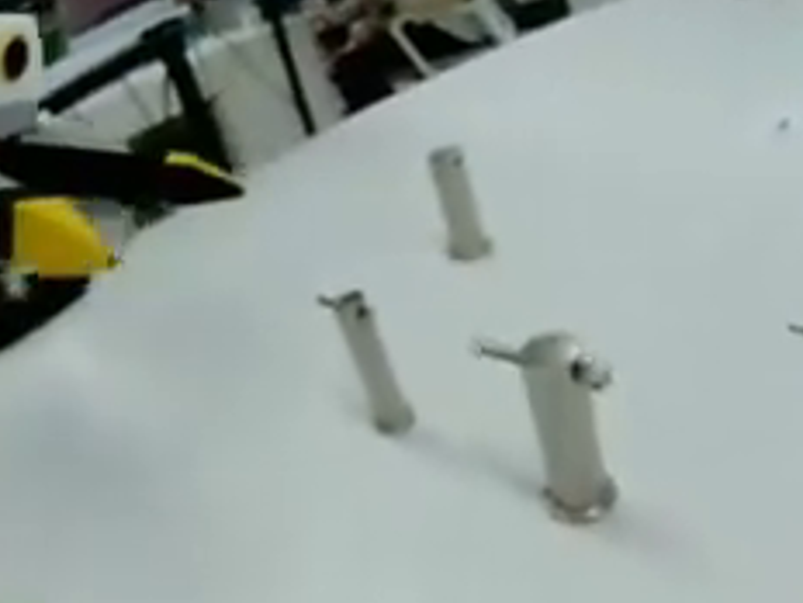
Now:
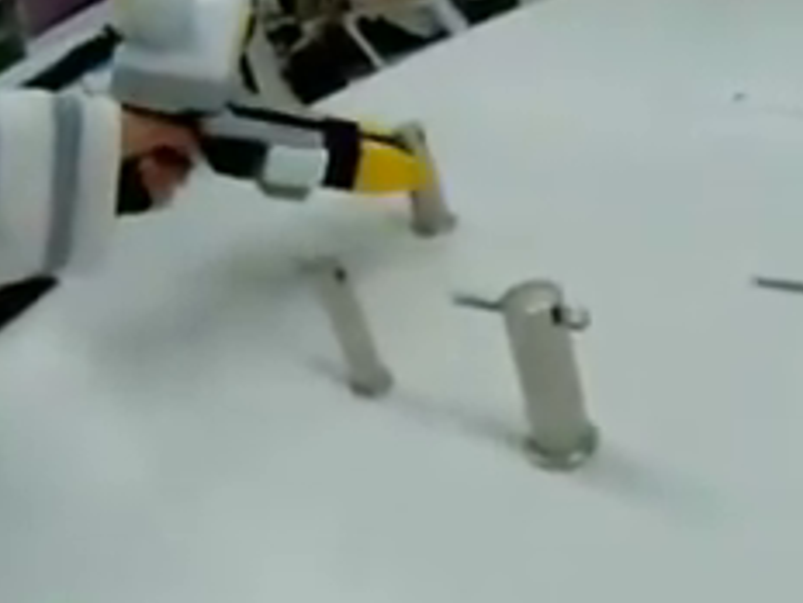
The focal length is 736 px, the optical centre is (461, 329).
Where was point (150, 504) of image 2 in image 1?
[165, 530]
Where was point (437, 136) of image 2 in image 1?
[475, 157]
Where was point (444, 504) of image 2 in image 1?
[457, 552]
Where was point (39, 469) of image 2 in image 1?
[59, 485]
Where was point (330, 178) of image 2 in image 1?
moved
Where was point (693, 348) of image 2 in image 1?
[721, 398]
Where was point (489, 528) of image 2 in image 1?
[500, 581]
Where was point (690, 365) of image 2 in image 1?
[717, 417]
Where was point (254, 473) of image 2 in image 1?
[269, 506]
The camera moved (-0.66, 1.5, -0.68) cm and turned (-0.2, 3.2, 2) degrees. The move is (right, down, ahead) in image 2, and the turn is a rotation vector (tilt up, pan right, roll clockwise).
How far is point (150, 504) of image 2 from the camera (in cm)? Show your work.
Match in image 1: (165, 530)
Lens distortion: too large to triangulate
Depth ≈ 28.8 cm
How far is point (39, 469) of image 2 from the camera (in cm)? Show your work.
Match in image 1: (59, 485)
Lens distortion: too large to triangulate
Depth ≈ 32.8 cm
